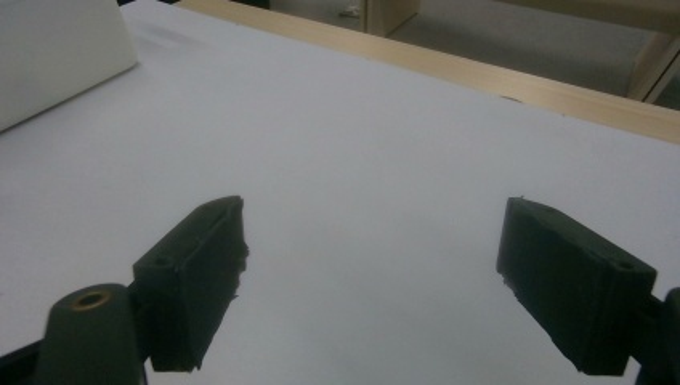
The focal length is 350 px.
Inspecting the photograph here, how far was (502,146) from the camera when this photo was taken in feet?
0.941

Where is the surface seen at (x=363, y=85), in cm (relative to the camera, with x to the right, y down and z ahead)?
(2.4, -10.7, 35.2)

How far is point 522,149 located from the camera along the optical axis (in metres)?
0.284

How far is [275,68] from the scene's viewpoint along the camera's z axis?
0.378 meters

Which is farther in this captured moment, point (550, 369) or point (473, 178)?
point (473, 178)

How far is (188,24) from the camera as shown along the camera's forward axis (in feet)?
1.511

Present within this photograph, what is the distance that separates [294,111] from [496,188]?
0.187m

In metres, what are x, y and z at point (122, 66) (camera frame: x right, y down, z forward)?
(-0.233, -0.135, 0.373)

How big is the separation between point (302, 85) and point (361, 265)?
8.35 inches

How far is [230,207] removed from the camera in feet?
0.274

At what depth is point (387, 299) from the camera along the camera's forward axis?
202 millimetres

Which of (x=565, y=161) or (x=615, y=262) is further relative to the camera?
(x=565, y=161)

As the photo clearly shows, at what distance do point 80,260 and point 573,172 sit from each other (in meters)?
0.355

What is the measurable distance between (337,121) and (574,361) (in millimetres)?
267

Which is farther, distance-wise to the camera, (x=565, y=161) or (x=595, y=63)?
(x=595, y=63)

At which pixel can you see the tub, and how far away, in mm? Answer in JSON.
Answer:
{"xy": [55, 48], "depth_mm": 316}

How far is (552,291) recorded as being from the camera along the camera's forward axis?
0.251ft

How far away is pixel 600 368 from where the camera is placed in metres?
0.068
